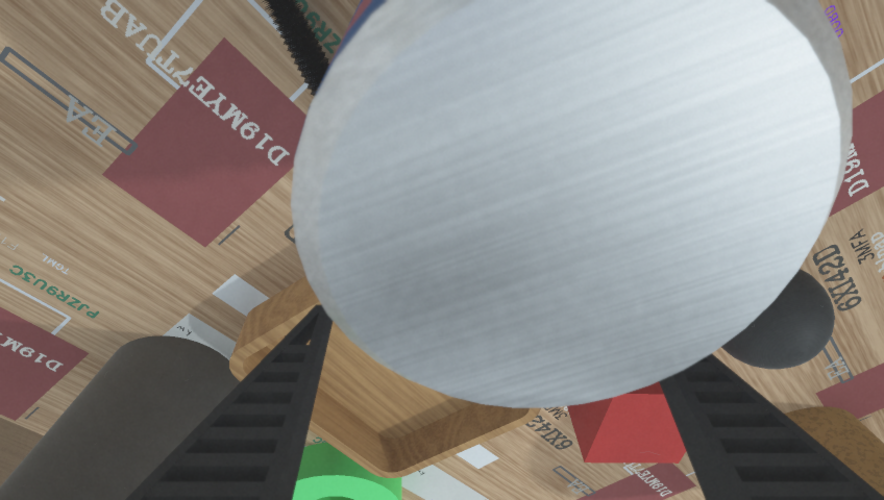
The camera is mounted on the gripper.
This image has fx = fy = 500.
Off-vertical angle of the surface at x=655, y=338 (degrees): 90
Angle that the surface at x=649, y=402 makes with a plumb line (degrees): 90
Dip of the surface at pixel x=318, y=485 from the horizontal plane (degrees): 0
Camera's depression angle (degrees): 55
